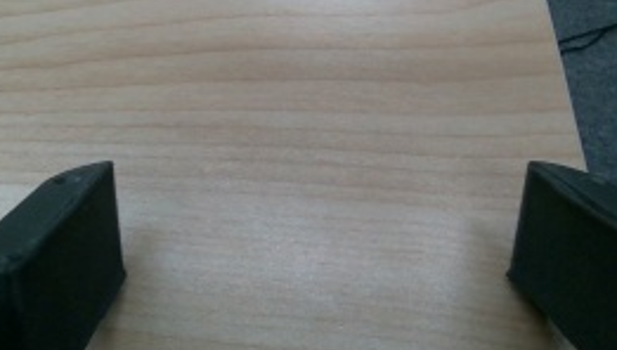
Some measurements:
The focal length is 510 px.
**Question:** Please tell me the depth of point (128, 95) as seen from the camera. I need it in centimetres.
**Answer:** 11.9 centimetres

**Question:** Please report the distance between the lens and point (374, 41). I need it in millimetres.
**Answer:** 131 millimetres

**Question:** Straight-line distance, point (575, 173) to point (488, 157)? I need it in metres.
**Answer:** 0.030 metres

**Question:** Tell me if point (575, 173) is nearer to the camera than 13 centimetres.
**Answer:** Yes

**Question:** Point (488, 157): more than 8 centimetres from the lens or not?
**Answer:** Yes

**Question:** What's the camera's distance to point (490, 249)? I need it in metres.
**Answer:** 0.108 metres

